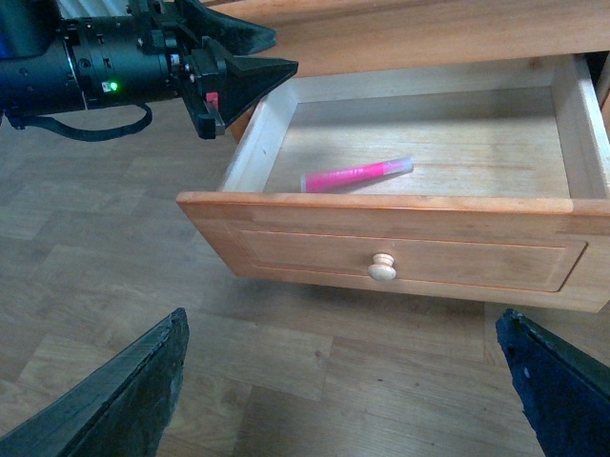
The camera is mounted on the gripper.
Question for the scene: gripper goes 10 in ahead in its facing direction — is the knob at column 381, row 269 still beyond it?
No.
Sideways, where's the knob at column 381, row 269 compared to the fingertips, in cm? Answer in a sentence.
To line the gripper up with the knob at column 381, row 269, it needs to move 5.6 cm right.
